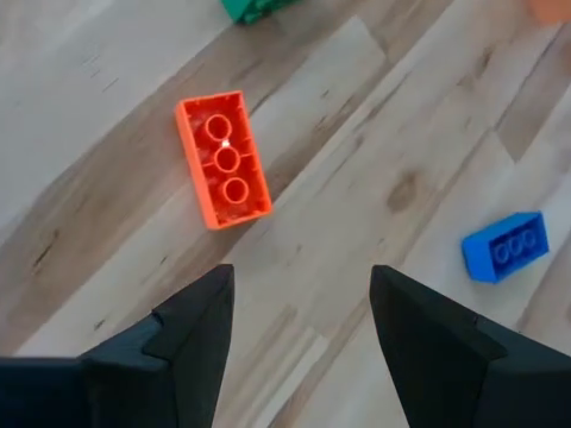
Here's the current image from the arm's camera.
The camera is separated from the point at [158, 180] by 20 centimeters.
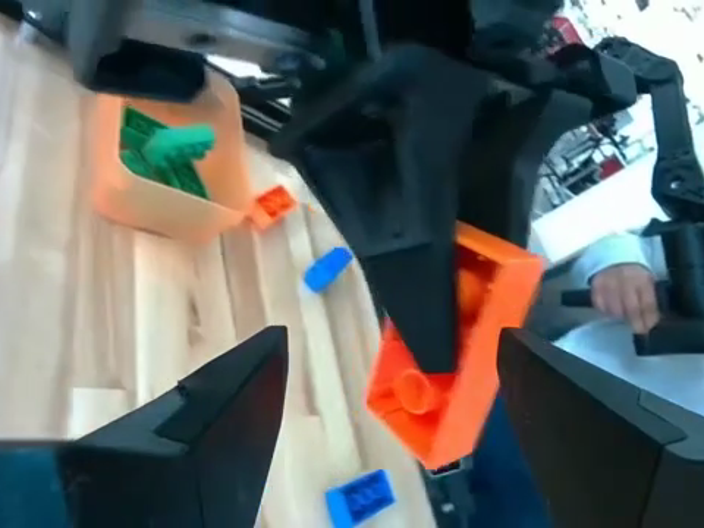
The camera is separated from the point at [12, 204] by 36 centimeters.
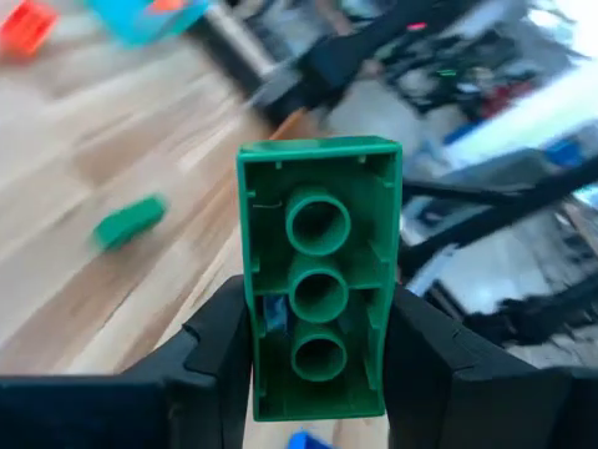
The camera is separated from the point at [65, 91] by 40 centimeters.
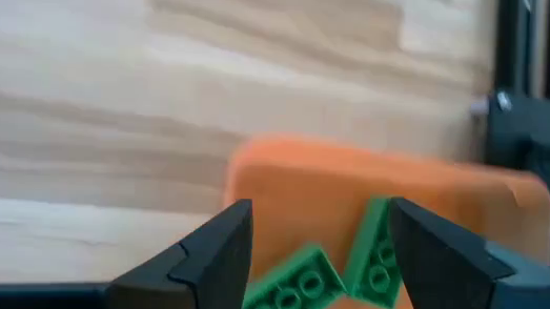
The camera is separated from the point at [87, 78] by 19 centimeters.
